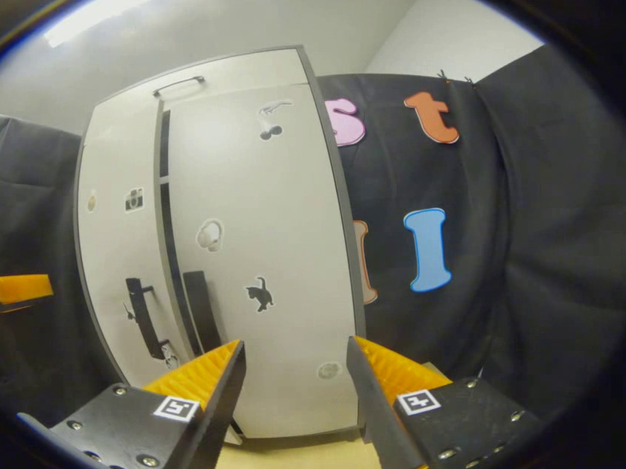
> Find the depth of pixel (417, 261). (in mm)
approximately 764 millimeters
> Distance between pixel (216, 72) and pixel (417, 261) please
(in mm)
approximately 839 millimeters
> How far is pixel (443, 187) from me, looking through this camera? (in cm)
approximately 74.0 centimeters
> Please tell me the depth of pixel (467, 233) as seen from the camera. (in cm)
approximately 72.8 centimeters
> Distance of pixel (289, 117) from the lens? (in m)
approximately 0.317 meters
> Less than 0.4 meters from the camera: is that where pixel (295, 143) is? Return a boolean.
true
